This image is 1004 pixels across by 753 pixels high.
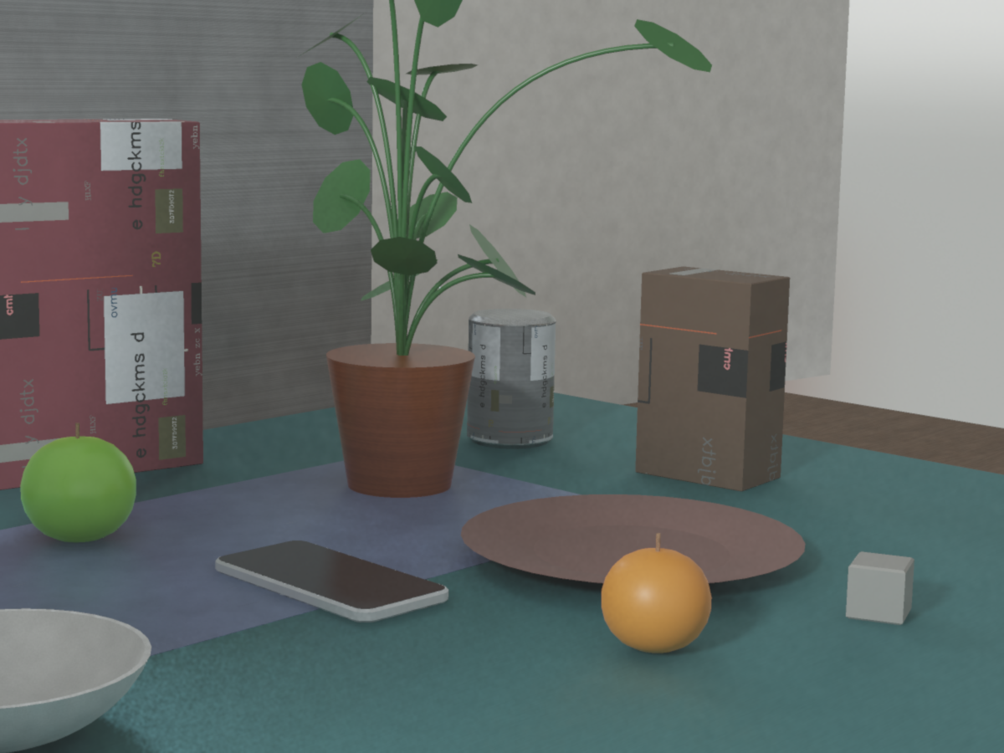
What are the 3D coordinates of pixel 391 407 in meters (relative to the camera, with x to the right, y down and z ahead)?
(-0.081, 0.023, 1.310)

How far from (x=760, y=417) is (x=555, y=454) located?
0.19m

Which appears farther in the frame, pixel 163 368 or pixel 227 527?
pixel 163 368

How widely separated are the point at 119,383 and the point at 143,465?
70 millimetres

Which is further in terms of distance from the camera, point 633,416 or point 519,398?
point 633,416

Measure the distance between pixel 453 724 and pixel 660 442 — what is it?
0.56 meters

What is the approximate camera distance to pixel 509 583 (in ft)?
3.69

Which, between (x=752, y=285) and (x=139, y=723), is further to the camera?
(x=752, y=285)

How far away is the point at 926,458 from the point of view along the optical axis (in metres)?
5.30

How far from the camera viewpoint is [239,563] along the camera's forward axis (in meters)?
1.12

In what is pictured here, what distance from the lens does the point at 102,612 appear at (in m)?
1.05

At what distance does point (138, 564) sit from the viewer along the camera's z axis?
1.15 m

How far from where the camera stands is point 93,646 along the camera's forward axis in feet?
3.01

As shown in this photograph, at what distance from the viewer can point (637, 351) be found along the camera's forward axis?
603.7 cm

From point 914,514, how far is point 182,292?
0.58 m

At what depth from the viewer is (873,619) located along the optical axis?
105.9 centimetres

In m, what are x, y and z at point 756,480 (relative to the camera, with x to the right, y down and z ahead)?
(0.198, 0.081, 1.391)
